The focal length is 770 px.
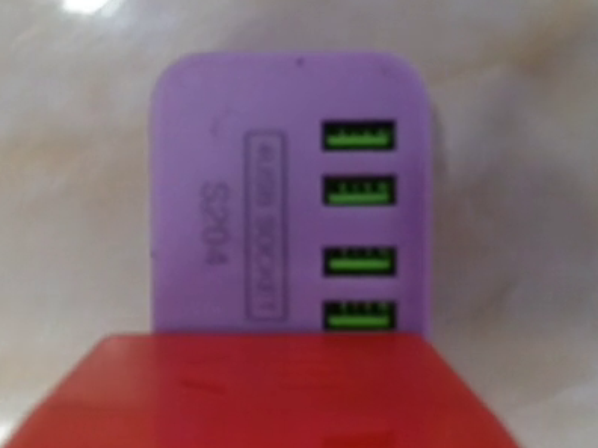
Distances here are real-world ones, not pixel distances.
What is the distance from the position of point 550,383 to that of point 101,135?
11.6 centimetres

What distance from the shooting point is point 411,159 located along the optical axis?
13.1 cm

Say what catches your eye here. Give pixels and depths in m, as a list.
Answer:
- purple socket strip (290, 189): 0.131 m
- red plug (266, 436): 0.080 m

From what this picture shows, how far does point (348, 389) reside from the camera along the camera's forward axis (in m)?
0.10

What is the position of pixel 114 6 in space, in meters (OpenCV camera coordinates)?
(-0.040, -0.047, 0.159)

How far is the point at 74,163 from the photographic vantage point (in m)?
0.16

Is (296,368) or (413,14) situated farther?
(413,14)

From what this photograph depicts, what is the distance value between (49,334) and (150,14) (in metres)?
0.07

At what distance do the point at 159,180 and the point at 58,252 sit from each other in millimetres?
48

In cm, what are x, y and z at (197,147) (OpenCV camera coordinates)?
(-1.7, -1.3, 13.0)

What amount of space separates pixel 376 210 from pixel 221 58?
3.7cm

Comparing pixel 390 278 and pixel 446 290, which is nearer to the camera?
pixel 390 278

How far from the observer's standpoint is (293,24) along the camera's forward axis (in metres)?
0.16

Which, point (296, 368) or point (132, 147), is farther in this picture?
point (132, 147)

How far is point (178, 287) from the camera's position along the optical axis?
132mm

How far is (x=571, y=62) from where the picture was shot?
163mm

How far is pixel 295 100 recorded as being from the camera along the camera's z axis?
5.13 inches

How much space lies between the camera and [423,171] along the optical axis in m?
0.13
